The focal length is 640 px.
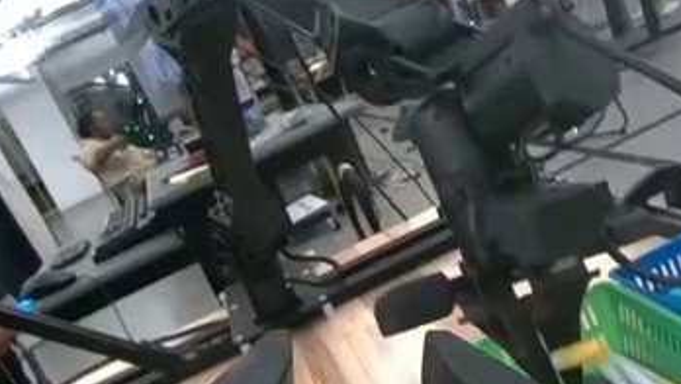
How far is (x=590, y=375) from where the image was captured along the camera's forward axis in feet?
1.476

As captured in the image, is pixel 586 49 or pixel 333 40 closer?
pixel 586 49

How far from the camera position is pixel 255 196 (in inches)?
27.51

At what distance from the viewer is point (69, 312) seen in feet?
3.614

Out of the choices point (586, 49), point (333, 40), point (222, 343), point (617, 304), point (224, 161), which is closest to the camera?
point (586, 49)

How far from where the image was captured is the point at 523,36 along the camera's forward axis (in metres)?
0.361

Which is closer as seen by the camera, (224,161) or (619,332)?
(619,332)

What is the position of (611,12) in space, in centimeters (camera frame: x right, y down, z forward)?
(171.6, -113.1, 425.2)

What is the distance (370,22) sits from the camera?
42.2 centimetres

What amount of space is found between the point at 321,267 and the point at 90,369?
0.329 metres

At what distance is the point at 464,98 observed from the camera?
0.387m

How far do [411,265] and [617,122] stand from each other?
3.199 meters

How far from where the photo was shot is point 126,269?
1.135 meters

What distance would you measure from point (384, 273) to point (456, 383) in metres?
0.688

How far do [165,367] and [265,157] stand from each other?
550mm

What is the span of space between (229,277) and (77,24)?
358.5 centimetres

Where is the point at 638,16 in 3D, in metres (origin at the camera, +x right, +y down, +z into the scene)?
(1.874, -1.096, 4.220)

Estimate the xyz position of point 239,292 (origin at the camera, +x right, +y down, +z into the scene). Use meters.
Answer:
(-0.133, 0.133, 0.818)

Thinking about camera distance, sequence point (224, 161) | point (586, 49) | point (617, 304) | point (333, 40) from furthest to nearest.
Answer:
1. point (224, 161)
2. point (617, 304)
3. point (333, 40)
4. point (586, 49)

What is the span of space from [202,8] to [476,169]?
0.294 meters

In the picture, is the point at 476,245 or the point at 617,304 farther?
the point at 617,304

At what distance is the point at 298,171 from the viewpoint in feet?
4.051

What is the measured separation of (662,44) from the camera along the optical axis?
174.41 inches
